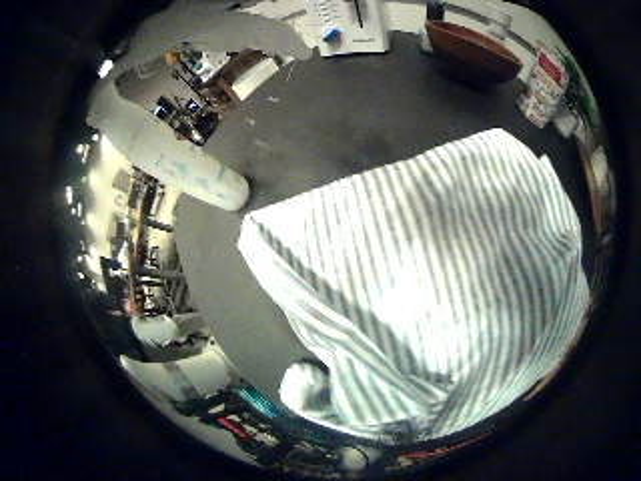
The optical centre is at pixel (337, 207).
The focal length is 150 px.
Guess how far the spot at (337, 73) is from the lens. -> ~0.242 metres
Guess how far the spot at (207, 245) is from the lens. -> ~0.183 metres
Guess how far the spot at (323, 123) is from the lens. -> ~0.197 metres
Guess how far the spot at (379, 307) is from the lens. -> ~0.109 metres
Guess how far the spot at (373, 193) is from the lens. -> ~0.141 metres
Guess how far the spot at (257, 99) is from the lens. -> ~0.285 metres
